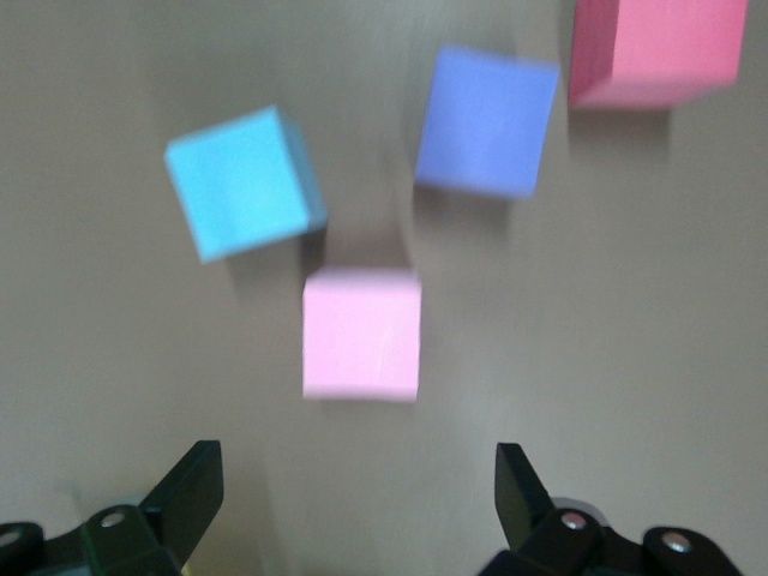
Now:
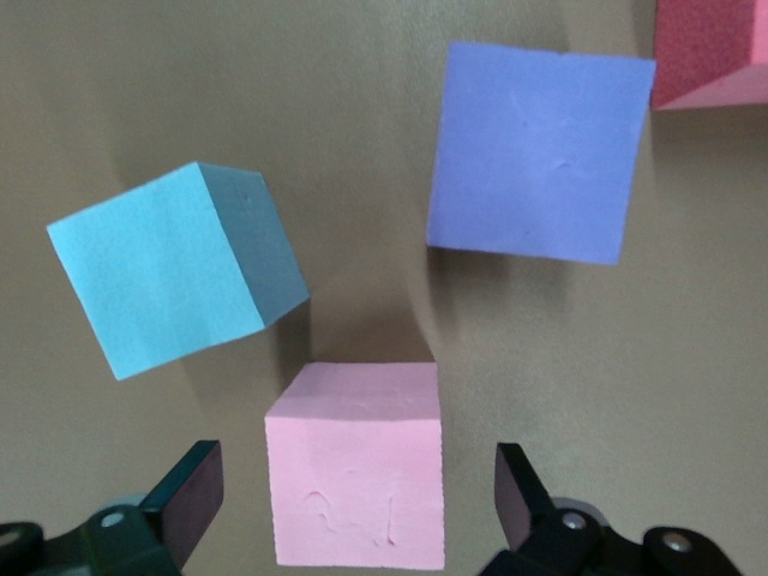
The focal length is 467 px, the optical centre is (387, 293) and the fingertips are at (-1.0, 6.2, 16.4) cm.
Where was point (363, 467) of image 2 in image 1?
[368, 319]
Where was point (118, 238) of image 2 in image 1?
[215, 157]
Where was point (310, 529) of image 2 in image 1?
[330, 360]
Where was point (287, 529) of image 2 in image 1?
[315, 360]
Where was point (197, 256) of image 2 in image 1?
[268, 173]
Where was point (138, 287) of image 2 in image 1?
[226, 193]
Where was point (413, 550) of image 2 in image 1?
[397, 375]
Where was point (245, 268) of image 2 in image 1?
[298, 183]
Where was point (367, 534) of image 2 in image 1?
[368, 364]
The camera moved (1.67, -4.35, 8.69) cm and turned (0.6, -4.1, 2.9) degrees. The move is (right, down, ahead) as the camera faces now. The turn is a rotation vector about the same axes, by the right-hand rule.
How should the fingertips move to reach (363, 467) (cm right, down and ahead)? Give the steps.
In image 1: (368, 319)
Lens distortion: small
Without the rotation = (368, 319) rotated by (-0.6, 4.1, -2.9) degrees = (403, 324)
Shift in y = 324 - 467 = -143 px
Pixels from centre = 324 - 293 = 31 px
Depth = (focal length * move down - pixels from centre * move ahead) / shift = (467 * (-4.35) - 31 * 8.69) / (-143) = (-2031.45 - 269.39) / (-143) = -2300.84 / (-143) = 16.1 cm
Right of the camera = (x - centre x) * depth / focal length = (363 - 387) * 16.1 / 467 = -0.8 cm
Down from the camera = (y - centre y) * depth / focal length = (467 - 293) * 16.1 / 467 = 6.0 cm
From the fingertips = (right, down, depth) - fingertips = (-0.8, 6.0, 16.1) - (-1.0, 6.2, 16.4) = (0.2, -0.2, -0.3) cm
Would the fingertips close on that exact spot? yes
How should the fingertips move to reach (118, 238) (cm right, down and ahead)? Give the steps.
In image 1: (215, 157)
Lens distortion: small
Without the rotation = (215, 157) rotated by (-0.6, 4.1, -2.9) degrees = (246, 173)
Shift in x = 246 - 118 = 128 px
Pixels from centre = 246 - 387 = -141 px
Depth = (focal length * move right - pixels from centre * move ahead) / shift = (467 * 1.67 - (-141) * 8.69) / 128 = (779.89 - (-1225.29)) / 128 = 2005.18 / 128 = 15.7 cm
Right of the camera: about -9.2 cm
Down from the camera: about -1.9 cm
From the fingertips = (right, down, depth) - fingertips = (-9.2, -1.9, 15.7) - (-1.0, 6.2, 16.4) = (-8.2, -8.1, -0.7) cm
Would the fingertips close on that exact spot? no
